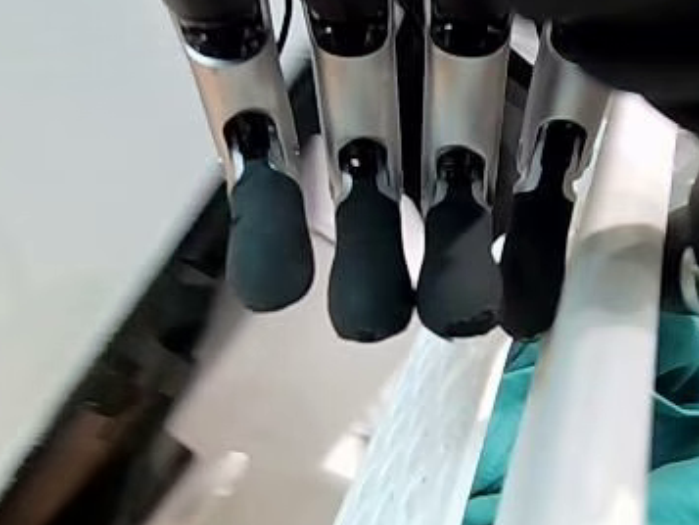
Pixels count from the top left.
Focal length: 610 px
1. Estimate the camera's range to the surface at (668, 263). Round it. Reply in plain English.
Estimated at 10 cm.
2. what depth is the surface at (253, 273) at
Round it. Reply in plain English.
The surface at (253, 273) sits about 11 cm away.
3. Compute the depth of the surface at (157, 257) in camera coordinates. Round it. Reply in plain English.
26 cm.
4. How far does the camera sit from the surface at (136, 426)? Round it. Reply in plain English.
Roughly 58 cm.
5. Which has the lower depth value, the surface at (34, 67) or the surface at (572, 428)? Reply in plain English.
The surface at (572, 428) is closer.
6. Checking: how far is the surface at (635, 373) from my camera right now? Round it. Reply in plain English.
Close to 8 cm.
